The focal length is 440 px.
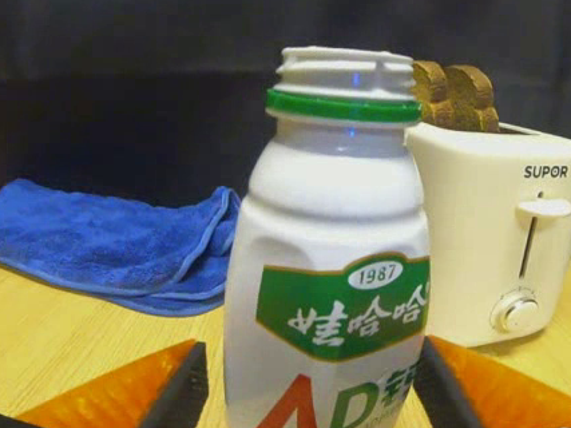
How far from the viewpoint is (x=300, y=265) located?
8.4cm

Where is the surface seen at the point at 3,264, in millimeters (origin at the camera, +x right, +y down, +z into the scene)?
(-233, 55, 296)

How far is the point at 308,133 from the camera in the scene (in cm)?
8.5

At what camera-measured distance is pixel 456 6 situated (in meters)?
0.360

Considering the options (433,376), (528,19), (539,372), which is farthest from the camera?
(528,19)

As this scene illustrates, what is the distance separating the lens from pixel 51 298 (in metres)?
0.269

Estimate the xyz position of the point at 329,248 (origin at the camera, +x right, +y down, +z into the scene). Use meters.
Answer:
(0.008, 0.008, 0.082)

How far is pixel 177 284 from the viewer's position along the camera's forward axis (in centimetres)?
29.8

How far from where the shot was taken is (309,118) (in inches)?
3.24

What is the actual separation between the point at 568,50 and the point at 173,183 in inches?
18.73

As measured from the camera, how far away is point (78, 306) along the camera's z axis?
267mm

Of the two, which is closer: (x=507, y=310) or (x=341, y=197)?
(x=341, y=197)

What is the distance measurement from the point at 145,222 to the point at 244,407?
295 mm

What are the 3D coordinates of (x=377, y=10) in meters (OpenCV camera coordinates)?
(0.087, -0.218, 0.355)

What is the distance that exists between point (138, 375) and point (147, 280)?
18.1 centimetres

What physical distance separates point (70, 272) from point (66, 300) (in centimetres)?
2.8

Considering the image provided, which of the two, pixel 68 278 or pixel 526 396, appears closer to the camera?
pixel 526 396

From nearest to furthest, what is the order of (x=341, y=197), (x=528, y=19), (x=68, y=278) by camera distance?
(x=341, y=197) < (x=68, y=278) < (x=528, y=19)

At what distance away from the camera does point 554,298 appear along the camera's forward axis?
230 millimetres

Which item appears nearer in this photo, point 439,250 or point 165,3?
point 439,250

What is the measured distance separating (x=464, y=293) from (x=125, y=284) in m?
0.223

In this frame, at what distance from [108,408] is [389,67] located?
0.119m

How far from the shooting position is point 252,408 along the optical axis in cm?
10.5
